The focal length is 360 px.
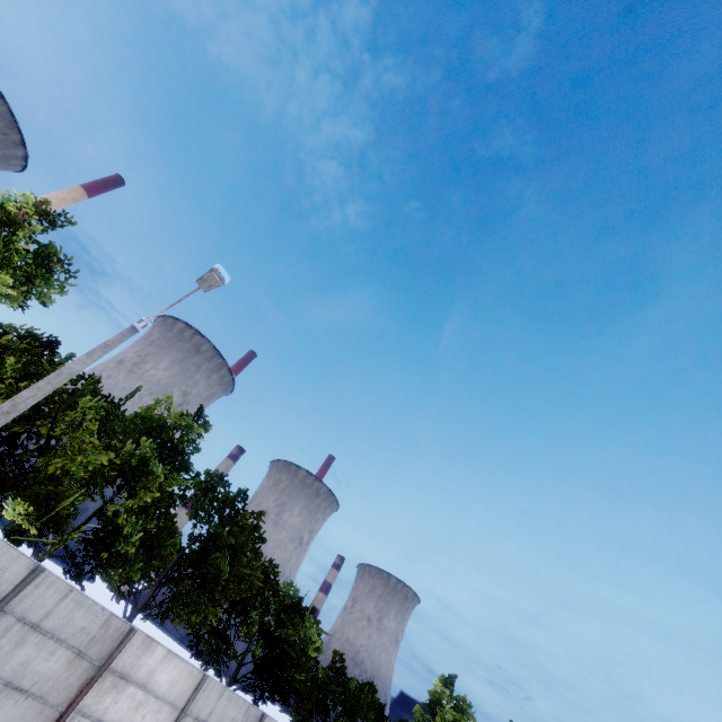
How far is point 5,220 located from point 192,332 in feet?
242

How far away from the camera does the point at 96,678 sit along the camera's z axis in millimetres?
9094

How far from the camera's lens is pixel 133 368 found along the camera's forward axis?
72.3 metres

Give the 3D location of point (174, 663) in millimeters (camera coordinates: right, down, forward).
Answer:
(-5443, 8830, 10523)

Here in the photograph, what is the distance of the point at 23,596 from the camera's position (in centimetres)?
837

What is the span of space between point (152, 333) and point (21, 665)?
82.2 metres

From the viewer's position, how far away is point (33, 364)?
11117mm

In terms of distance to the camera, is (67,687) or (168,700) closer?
(67,687)

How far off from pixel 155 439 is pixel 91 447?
2.99 metres

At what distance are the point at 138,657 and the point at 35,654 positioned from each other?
8.09 feet

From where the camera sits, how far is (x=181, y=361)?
3034 inches

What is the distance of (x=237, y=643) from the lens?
7256 cm

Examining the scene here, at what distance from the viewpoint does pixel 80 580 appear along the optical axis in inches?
448

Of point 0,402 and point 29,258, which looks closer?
point 0,402

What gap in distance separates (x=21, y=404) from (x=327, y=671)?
22.9 meters

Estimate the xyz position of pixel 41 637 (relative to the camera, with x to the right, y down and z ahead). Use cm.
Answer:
(-753, 652, 850)

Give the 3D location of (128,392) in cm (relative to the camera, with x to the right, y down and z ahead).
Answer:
(-4461, 594, 6912)

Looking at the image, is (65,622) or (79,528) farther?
(79,528)

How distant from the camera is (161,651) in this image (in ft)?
33.9

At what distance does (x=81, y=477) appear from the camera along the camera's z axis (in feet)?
43.7

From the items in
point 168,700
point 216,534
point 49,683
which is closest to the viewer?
point 49,683

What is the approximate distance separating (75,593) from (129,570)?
11.4ft

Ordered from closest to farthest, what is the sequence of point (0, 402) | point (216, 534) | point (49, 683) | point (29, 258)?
point (49, 683) < point (0, 402) < point (29, 258) < point (216, 534)
